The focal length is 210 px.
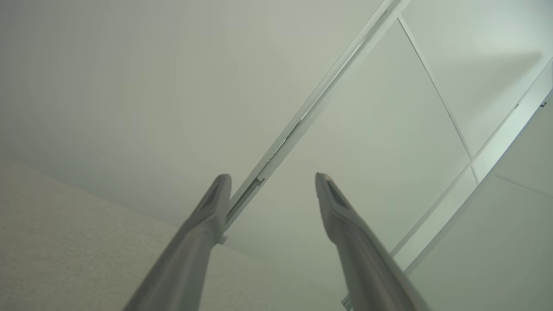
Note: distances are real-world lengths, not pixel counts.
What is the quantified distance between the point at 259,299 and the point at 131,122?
0.55 meters

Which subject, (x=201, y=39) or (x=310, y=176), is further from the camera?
(x=310, y=176)

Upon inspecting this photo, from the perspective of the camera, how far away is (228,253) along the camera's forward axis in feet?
1.60

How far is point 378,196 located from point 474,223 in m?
0.68

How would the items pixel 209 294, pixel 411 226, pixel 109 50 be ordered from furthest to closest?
pixel 411 226 > pixel 109 50 > pixel 209 294

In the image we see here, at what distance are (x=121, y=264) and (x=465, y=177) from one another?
64.74 inches

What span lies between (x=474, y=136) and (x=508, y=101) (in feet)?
1.01

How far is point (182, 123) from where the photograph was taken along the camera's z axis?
61.4cm

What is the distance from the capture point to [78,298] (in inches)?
8.37

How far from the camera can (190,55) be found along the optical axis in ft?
1.83

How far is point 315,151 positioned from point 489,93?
1.03 meters

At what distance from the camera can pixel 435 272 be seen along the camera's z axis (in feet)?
3.87

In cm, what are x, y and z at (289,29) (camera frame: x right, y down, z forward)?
(3.7, -40.4, 62.6)

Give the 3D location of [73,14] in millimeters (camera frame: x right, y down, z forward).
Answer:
(-451, -335, 437)

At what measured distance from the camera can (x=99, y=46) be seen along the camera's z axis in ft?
1.57

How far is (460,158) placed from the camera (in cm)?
116.5

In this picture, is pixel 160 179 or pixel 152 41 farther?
pixel 160 179

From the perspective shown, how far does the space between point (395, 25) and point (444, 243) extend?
3.999 ft

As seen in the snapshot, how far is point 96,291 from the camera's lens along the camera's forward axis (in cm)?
23.1

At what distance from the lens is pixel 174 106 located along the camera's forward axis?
0.59m

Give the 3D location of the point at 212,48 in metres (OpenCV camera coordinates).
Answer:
(-0.175, -0.317, 0.571)

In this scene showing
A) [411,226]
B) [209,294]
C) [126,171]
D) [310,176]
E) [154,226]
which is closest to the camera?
[209,294]

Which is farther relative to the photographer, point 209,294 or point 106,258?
point 209,294
